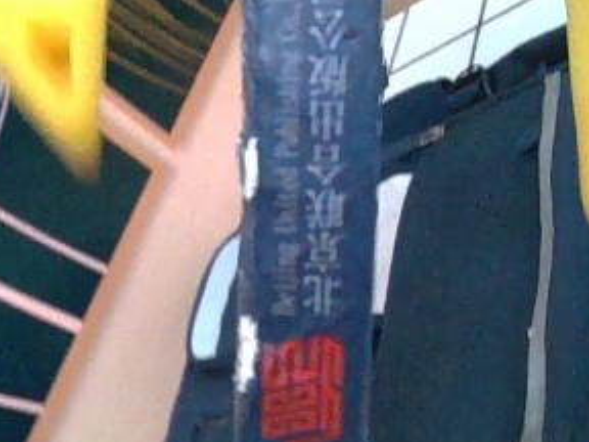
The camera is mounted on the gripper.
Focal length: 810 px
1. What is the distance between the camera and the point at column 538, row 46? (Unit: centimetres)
50 cm.
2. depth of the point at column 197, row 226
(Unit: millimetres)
732 mm.
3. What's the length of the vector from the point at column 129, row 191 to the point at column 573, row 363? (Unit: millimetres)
456 mm.
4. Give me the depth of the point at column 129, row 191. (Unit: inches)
27 in.
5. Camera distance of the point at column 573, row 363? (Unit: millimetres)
326 mm.
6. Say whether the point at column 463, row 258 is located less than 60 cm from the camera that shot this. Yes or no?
Yes.
